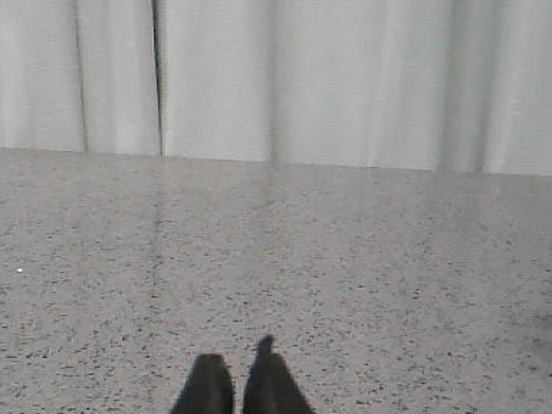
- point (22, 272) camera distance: 40.6 centimetres
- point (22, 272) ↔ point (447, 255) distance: 26.8 centimetres
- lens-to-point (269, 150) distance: 67.7 centimetres
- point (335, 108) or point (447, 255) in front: point (447, 255)
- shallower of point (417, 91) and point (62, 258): point (62, 258)
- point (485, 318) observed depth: 38.8 centimetres
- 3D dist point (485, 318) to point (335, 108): 32.6 centimetres
